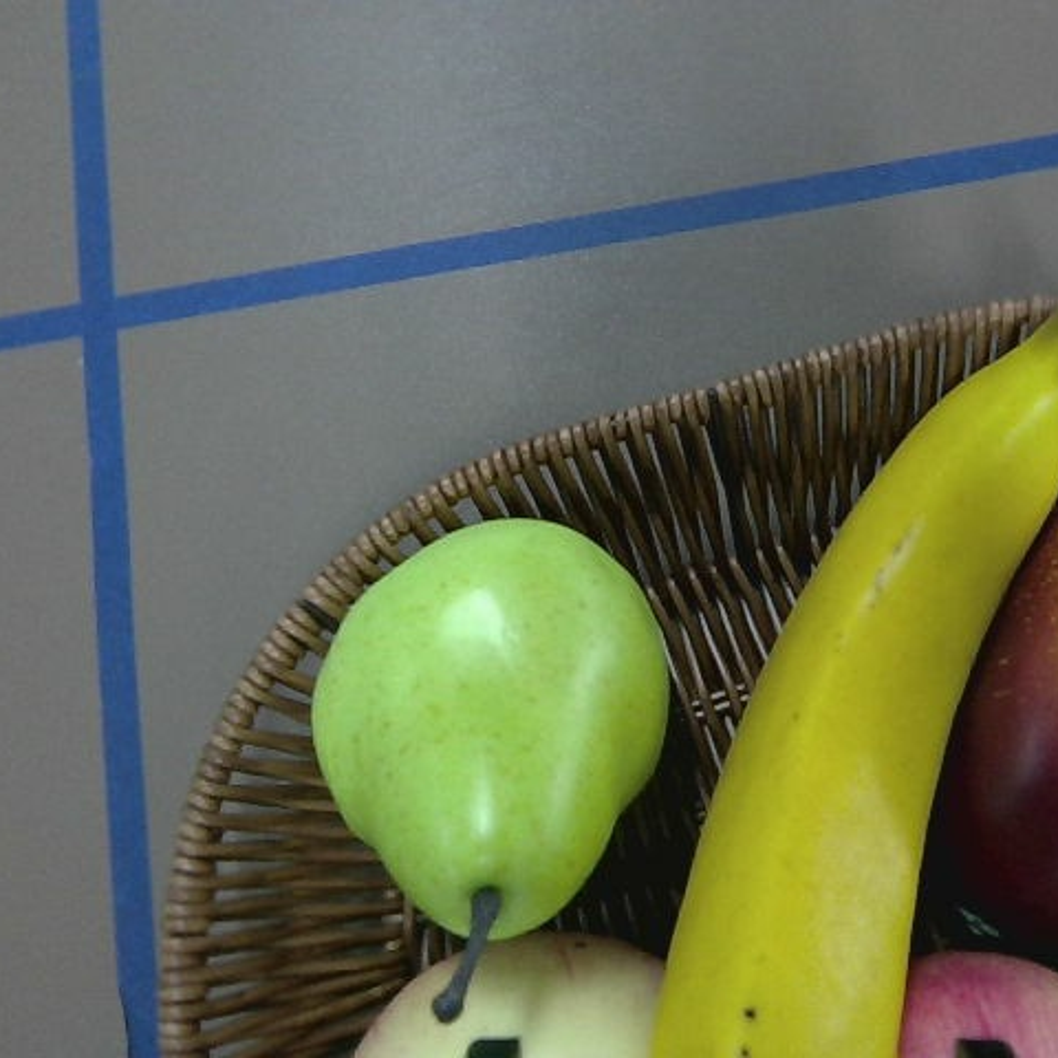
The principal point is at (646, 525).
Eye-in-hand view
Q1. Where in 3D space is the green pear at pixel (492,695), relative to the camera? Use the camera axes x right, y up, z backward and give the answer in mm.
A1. (-28, -31, -183)

